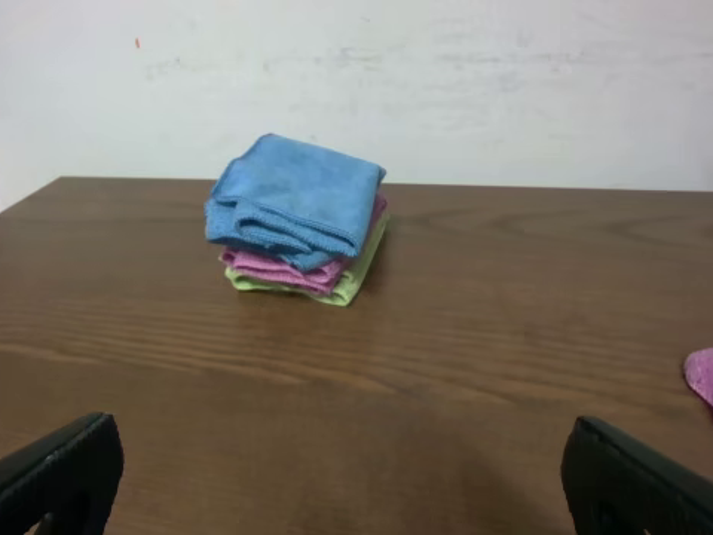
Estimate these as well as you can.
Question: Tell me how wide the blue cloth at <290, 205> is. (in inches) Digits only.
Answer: 5.0

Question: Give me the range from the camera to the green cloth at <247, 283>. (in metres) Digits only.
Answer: 0.426

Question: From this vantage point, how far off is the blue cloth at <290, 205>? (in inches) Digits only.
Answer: 14.8

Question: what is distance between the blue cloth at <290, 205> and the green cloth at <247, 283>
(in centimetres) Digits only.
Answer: 9.0

